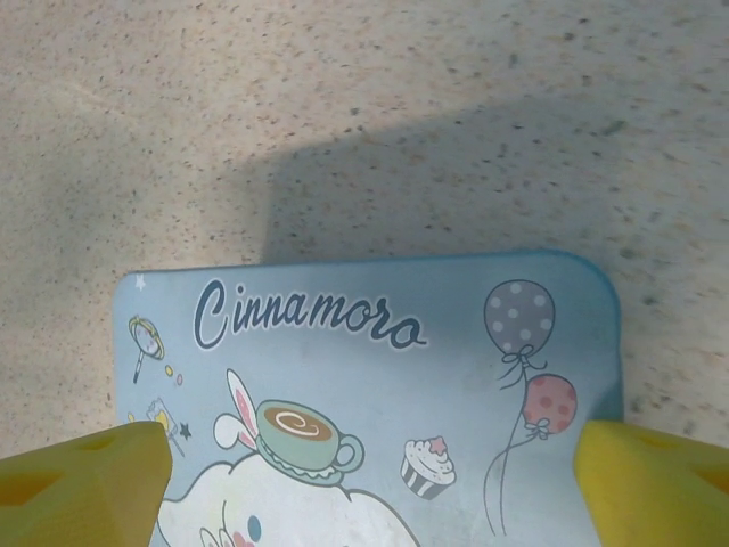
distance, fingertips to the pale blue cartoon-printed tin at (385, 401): 0.9 inches.
